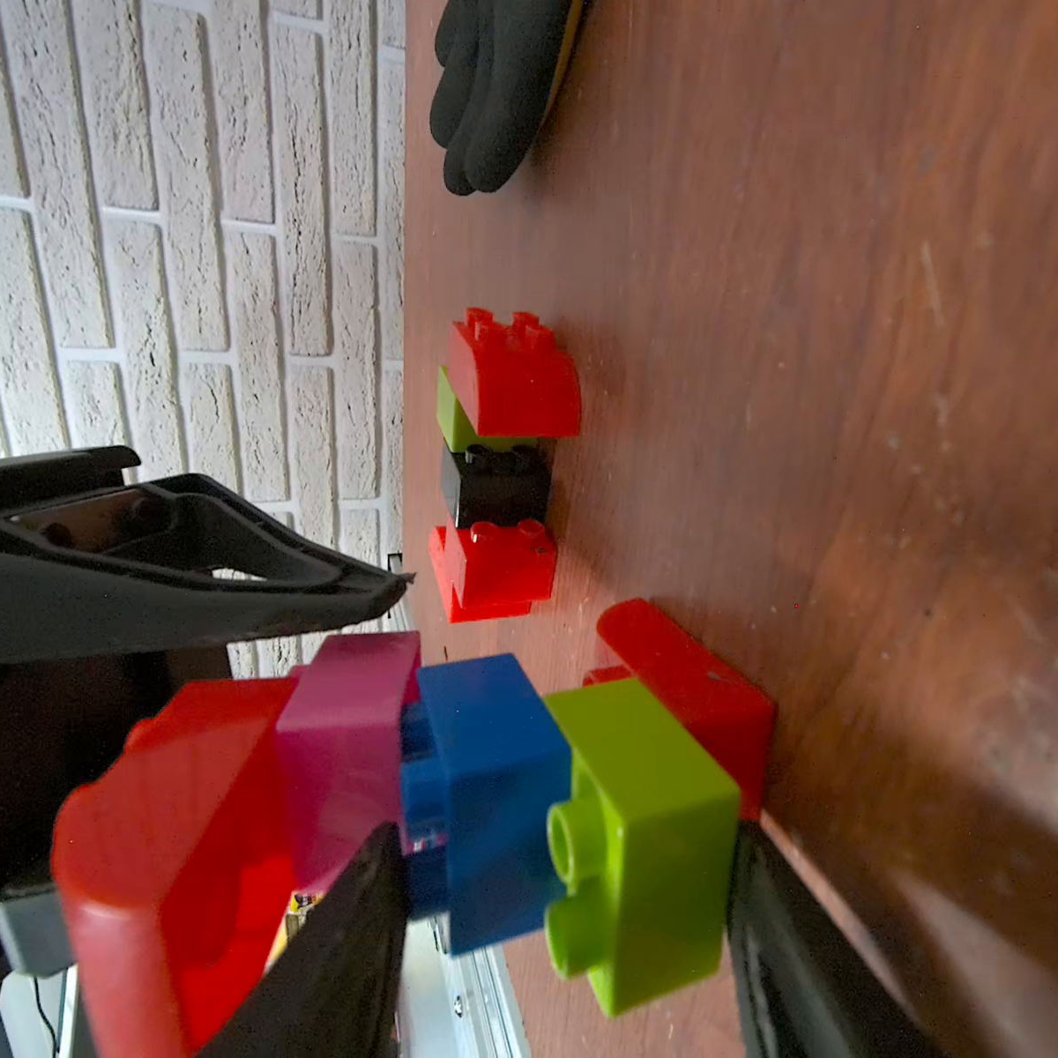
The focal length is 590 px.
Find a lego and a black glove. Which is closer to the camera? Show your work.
Lego: pixel (644, 824), depth: about 7.7 cm
Black glove: pixel (504, 41), depth: about 15.7 cm
Comparison: 7.7 < 15.7
Closer: lego
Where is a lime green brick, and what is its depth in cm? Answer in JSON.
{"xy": [451, 416], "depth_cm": 20.0}
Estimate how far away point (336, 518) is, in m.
0.665
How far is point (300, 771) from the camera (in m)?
0.098
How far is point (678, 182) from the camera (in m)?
0.118
